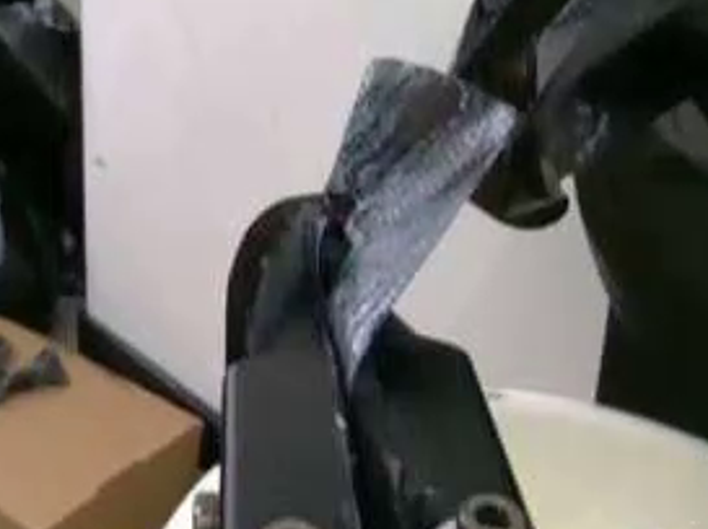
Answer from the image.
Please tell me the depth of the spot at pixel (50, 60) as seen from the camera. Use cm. approximately 97.6 cm
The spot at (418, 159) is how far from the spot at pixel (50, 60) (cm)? approximately 93.6 cm
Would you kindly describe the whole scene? Black gripper jaws are holding a thin, shiny silver-grey piece of material. Another dark mechanical-looking part is at the upper right, close to the material's far end. Behind them are a plain pale panel, a brown cardboard surface on the left and a rounded off-white object at the bottom.
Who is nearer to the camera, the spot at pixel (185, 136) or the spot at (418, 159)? the spot at (418, 159)
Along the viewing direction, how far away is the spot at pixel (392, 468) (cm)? approximately 10.4 cm
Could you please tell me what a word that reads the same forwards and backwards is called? It is called a palindrome.
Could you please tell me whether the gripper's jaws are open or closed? Closed, pinching something
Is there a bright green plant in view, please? No, there isn't
